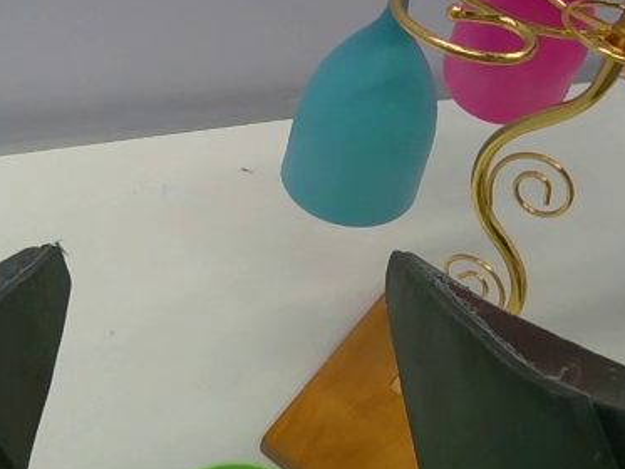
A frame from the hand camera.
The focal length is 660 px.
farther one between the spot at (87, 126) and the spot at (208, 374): the spot at (87, 126)
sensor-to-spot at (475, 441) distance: 3.9 inches
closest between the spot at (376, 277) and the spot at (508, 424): the spot at (508, 424)
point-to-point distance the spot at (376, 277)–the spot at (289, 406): 6.3 inches
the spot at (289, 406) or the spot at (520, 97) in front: the spot at (520, 97)
